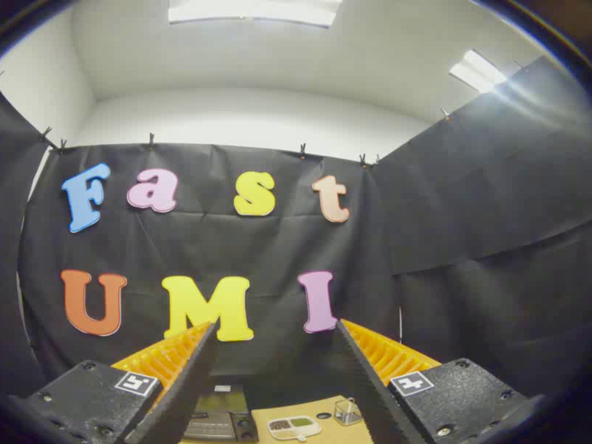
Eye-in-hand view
depth at the surface at (209, 147):
42.2 in
depth at the surface at (389, 110):
89.2 in
depth at the surface at (307, 349):
32.8 in
depth at the surface at (314, 405):
26.7 in
